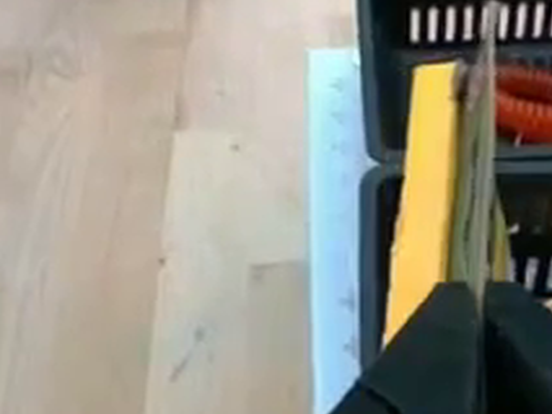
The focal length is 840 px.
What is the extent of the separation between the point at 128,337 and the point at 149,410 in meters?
0.041

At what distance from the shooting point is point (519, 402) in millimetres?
79

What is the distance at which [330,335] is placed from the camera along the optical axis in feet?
0.845

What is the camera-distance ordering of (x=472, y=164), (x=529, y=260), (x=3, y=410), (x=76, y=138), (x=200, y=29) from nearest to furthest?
1. (x=472, y=164)
2. (x=529, y=260)
3. (x=3, y=410)
4. (x=76, y=138)
5. (x=200, y=29)

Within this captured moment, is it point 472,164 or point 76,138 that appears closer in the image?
point 472,164

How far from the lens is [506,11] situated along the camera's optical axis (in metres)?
0.307

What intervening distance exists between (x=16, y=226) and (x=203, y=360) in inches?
5.40

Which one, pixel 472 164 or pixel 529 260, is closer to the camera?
pixel 472 164

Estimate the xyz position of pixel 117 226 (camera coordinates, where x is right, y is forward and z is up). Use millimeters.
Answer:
(-83, 468, -10)

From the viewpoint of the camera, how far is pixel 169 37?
0.562 m

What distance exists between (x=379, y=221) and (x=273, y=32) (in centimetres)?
36.1

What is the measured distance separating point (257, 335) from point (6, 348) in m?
0.121

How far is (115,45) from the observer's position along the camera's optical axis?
1.841 ft

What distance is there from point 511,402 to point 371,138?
15.5cm

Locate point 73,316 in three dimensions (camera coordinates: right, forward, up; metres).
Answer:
(-0.098, 0.436, -0.054)

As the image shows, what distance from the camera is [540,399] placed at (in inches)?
2.87

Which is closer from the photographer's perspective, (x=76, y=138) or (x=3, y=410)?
(x=3, y=410)

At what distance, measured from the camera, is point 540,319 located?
0.089m

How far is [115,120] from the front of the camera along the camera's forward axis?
518mm

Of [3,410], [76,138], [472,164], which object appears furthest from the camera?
[76,138]

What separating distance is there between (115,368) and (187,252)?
0.072m

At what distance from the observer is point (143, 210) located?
47.4cm

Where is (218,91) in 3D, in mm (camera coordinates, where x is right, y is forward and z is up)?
(-34, 526, 72)
